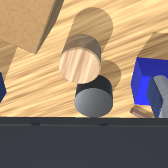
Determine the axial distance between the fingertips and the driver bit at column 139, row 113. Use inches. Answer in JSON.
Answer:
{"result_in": 2.1}
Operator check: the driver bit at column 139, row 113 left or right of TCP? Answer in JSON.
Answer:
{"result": "right"}
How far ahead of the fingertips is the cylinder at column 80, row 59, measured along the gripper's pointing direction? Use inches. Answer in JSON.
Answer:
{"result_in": 1.2}
